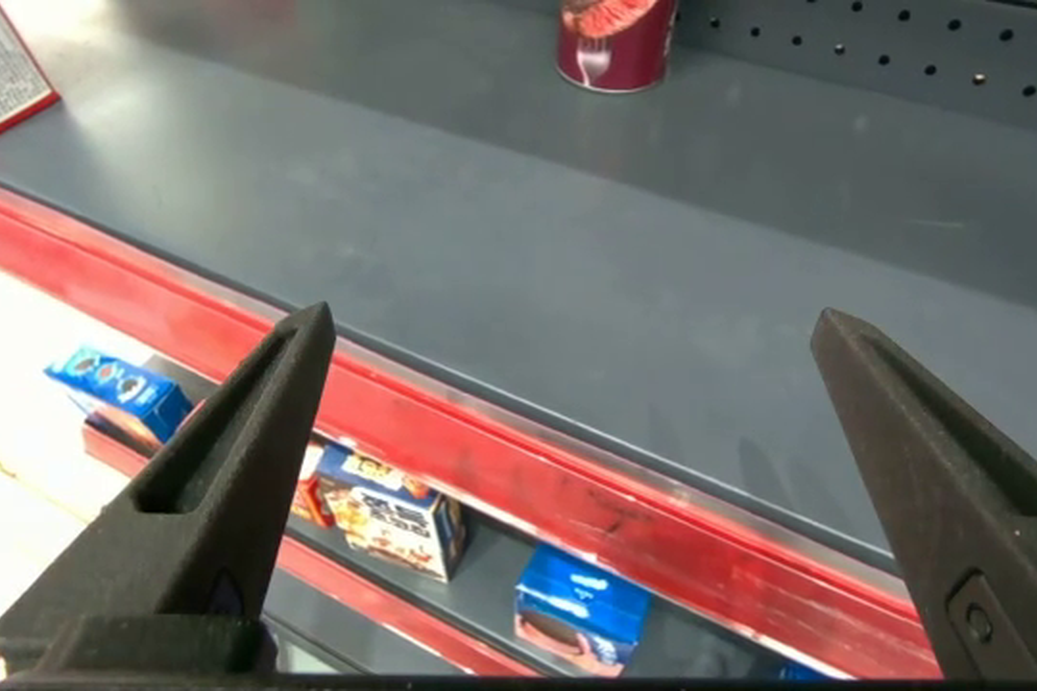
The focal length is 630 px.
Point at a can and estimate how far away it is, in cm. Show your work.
Location: (615, 41)
Opposite edges: (557, 46), (669, 46)
Span in the image = 669 - 557 = 112 px
Real span ≈ 6.9 cm
Distance = focal length × real span / span in the image = 630 × 6.9 / 112 = 38.8 cm
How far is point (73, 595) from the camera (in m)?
0.065
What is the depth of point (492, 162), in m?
0.338
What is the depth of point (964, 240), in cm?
32.5
